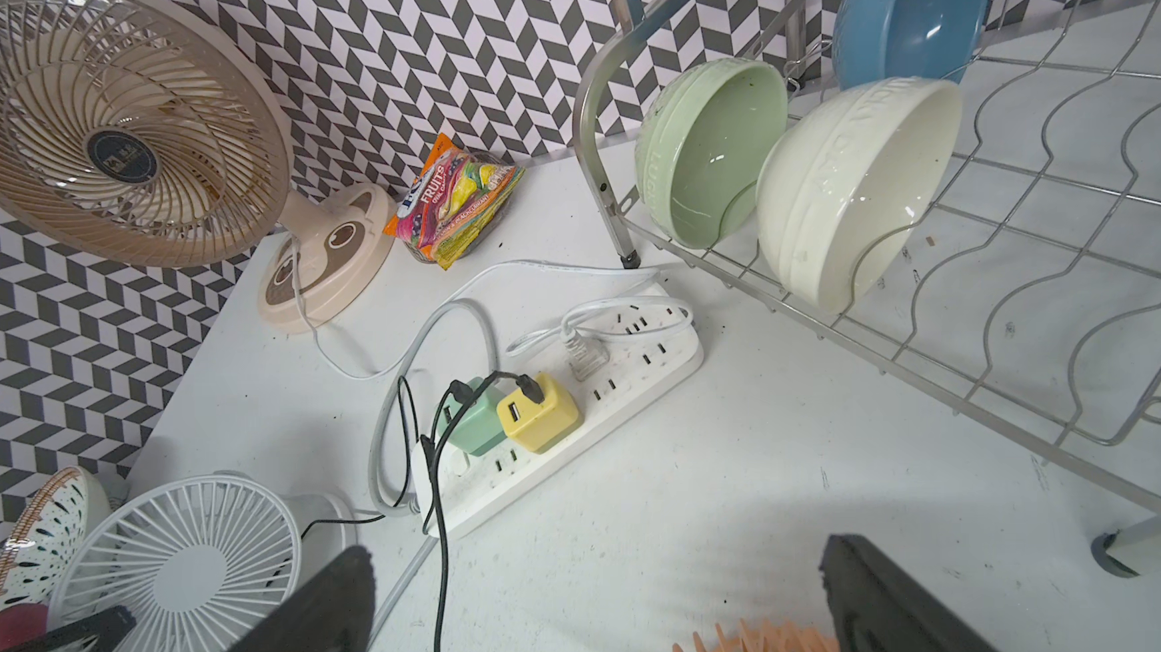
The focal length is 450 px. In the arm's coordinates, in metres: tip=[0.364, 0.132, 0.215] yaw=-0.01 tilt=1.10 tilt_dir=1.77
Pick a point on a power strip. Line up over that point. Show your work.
Power strip: pixel (624, 395)
Spot straight below the gripper: (701, 594)
Offset right in the picture ≈ -0.031 m
Offset up in the picture ≈ 0.110 m
Picture right, in the arm's axes = (cos(yaw), sin(yaw)) = (cos(-0.01), sin(-0.01)) = (1.000, -0.010)
Picture up, in the arm's axes = (-sin(yaw), cos(yaw)) = (0.010, 1.000)
Move = offset right · picture right + offset up · picture up = -0.031 · (1.000, -0.010) + 0.110 · (0.010, 1.000) = (-0.030, 0.110) m
Goal = tip + move = (0.364, 0.132) + (-0.030, 0.110) = (0.334, 0.242) m
Distance to move = √((-0.030)² + 0.110²) = 0.114 m
Lined up before the move (within 0.02 m)? 0.114 ≥ 0.02, so no
